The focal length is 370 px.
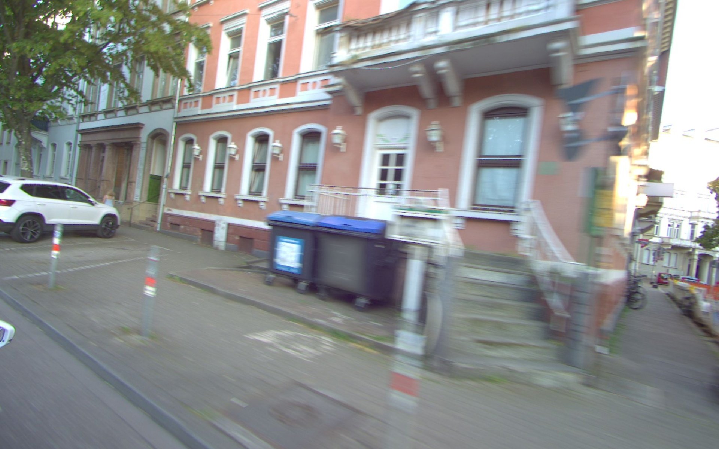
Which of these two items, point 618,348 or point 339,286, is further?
point 618,348

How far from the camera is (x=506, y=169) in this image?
7.40 meters

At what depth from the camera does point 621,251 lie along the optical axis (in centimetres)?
897

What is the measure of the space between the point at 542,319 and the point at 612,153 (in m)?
2.11

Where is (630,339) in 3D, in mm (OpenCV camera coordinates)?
(5495, 2053, 7530)

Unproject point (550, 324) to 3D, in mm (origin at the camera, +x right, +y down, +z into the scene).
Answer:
(2384, 1097, 4659)

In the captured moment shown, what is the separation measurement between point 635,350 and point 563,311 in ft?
11.2

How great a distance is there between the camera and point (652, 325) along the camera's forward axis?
33.0ft

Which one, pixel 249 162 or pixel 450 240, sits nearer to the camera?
pixel 450 240

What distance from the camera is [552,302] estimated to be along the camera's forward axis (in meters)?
4.68

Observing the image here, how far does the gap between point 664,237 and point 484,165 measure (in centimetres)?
6160

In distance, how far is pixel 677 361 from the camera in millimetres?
6199

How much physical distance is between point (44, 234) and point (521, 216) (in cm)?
1132

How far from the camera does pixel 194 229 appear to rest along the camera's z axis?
46.7 feet

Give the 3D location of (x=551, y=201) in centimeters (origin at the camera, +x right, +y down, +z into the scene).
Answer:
(343, -57, 666)

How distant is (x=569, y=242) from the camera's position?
6479 mm

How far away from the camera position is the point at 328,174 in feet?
31.7

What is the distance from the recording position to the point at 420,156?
820cm

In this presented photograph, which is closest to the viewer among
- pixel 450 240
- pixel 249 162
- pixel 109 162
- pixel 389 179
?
pixel 450 240

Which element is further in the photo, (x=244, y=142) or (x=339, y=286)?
(x=244, y=142)

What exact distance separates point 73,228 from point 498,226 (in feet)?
38.4

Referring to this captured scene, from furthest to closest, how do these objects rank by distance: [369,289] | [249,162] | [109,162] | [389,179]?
[109,162] → [249,162] → [389,179] → [369,289]

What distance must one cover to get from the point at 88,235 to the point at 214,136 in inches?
209
